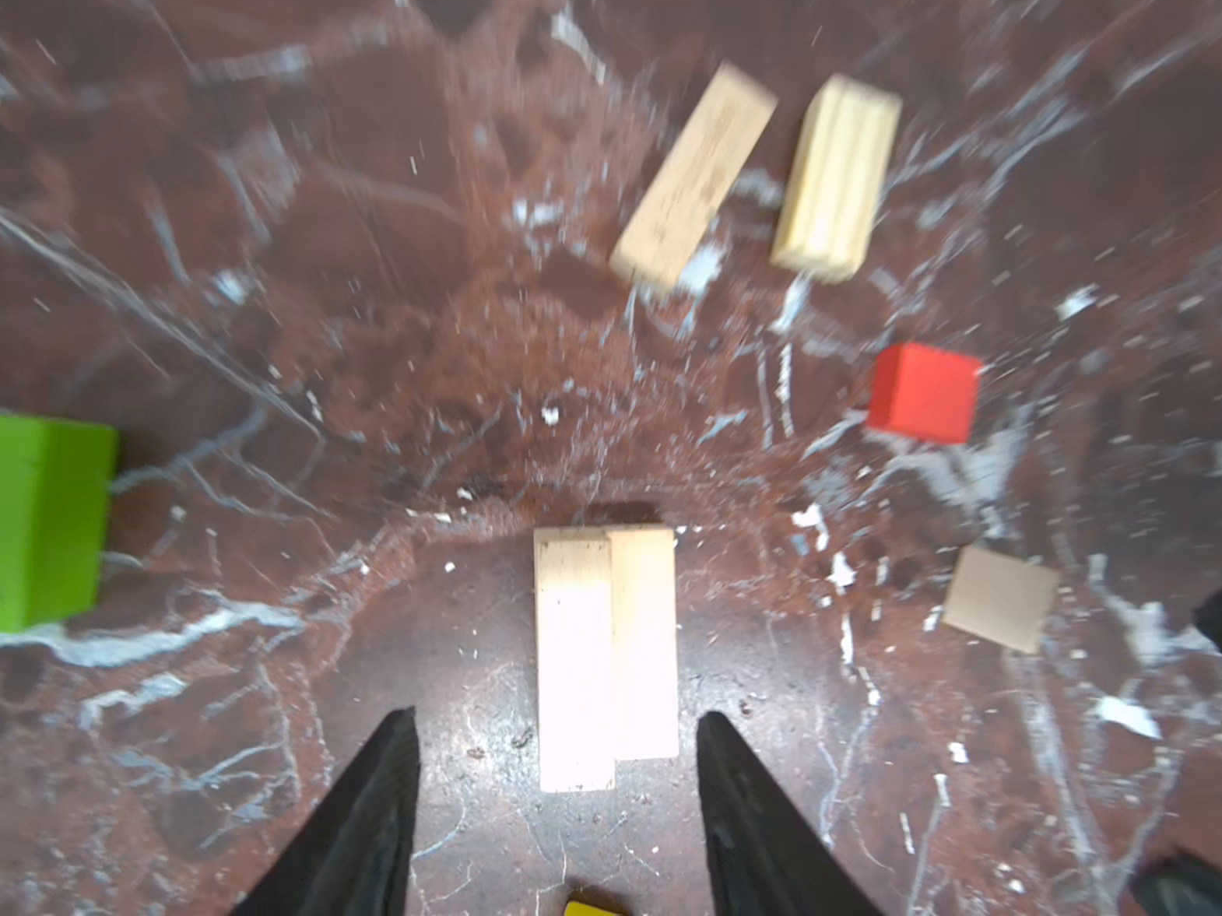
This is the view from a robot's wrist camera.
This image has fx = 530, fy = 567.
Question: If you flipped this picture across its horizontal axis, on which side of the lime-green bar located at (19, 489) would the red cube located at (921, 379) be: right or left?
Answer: Right

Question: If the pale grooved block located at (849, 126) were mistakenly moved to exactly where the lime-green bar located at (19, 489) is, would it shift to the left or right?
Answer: Left

